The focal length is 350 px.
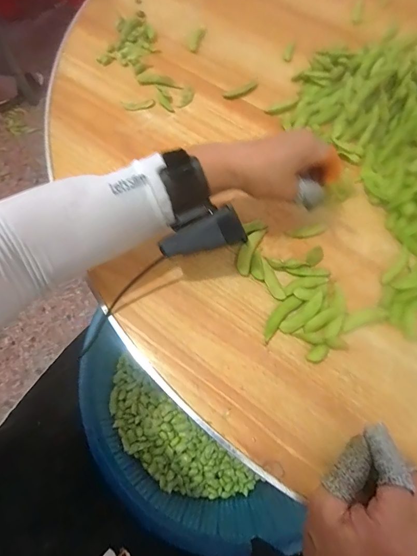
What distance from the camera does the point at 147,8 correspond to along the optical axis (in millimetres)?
542

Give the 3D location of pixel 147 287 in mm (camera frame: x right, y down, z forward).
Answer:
(-61, 9, 355)

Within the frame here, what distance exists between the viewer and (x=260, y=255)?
36.0 centimetres

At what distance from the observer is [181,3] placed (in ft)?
1.818

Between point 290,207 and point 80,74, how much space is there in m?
0.355

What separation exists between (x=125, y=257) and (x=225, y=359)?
14.3 cm

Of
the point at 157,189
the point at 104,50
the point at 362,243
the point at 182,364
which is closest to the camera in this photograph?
the point at 157,189

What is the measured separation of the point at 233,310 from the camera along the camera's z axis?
1.129 feet

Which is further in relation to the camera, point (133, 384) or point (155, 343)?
point (133, 384)

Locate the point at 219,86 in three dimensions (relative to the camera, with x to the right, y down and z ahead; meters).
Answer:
(0.015, -0.261, 0.456)

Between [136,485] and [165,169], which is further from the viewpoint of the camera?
[136,485]

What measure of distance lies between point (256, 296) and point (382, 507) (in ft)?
0.614

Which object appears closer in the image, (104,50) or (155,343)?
(155,343)

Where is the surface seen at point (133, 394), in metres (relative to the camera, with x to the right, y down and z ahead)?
(-0.104, 0.163, 0.501)

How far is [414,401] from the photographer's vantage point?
312 millimetres

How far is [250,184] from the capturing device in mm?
297

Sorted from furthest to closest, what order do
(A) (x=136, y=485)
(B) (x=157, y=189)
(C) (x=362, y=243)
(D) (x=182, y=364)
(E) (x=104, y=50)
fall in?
1. (E) (x=104, y=50)
2. (A) (x=136, y=485)
3. (C) (x=362, y=243)
4. (D) (x=182, y=364)
5. (B) (x=157, y=189)

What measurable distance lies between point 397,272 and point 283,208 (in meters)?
0.135

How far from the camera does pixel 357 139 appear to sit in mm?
413

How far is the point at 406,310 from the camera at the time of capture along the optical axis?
337 mm

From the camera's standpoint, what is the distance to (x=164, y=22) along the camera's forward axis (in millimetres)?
540

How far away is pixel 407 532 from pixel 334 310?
16.8 centimetres

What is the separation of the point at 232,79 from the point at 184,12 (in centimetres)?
19.4
